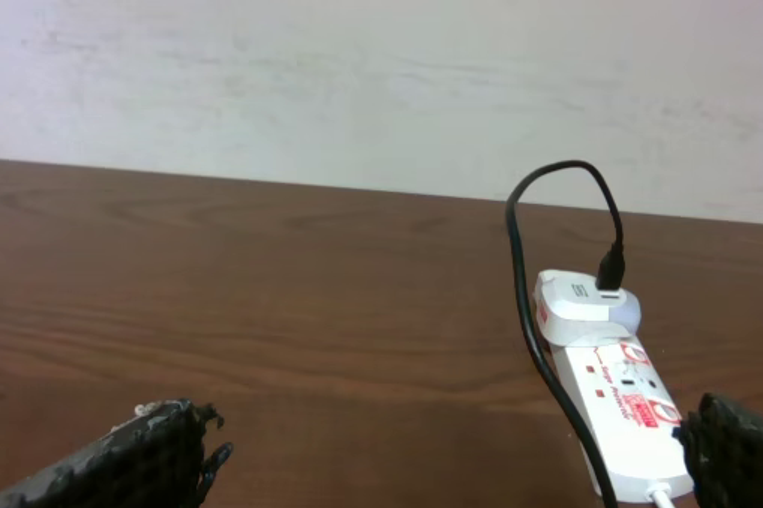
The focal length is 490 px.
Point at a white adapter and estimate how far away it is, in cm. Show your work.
Pixel: (588, 316)
Opposite edges: (573, 273), (655, 492)
Span in the image = √((655 − 573)² + (492 − 273)²) = 234 px
Real span ≈ 15.4 cm
Distance = focal length × real span / span in the image = 490 × 15.4 / 234 = 32.2 cm
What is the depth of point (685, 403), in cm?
35.1
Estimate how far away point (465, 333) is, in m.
0.387
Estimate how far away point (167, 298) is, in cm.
39.7
